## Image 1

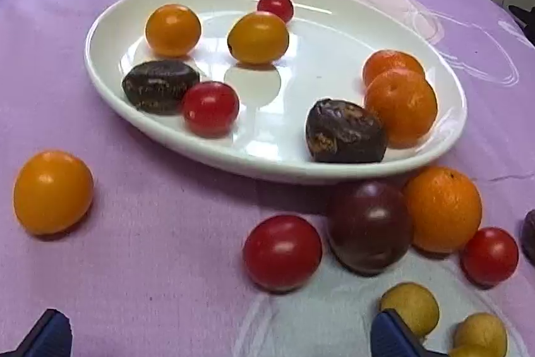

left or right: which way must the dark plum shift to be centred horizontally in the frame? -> Left.
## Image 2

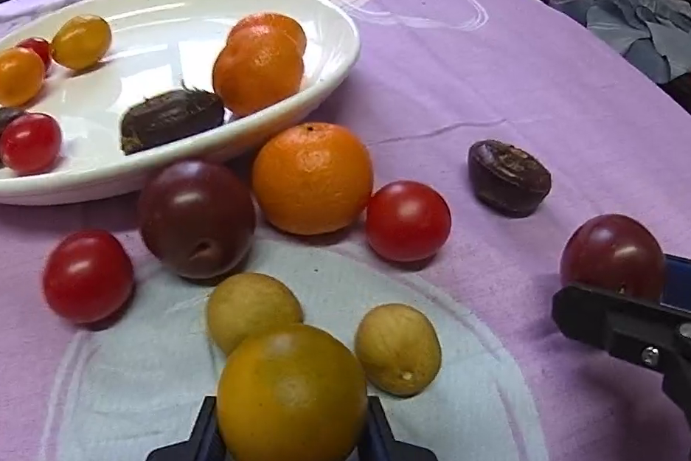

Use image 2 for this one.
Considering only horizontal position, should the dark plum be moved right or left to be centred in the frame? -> Right.
